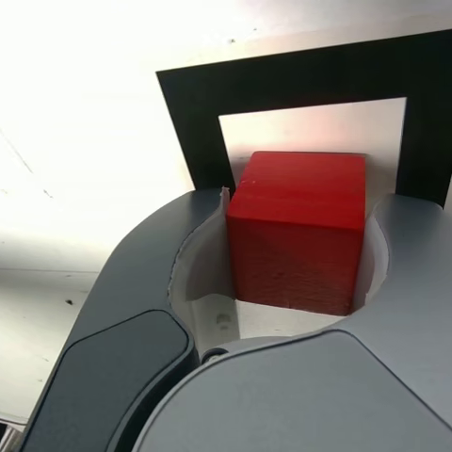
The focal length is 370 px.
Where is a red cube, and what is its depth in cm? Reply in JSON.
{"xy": [300, 226], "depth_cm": 10.4}
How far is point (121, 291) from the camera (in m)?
0.08
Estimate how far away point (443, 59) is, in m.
0.10
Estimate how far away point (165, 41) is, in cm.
11.6
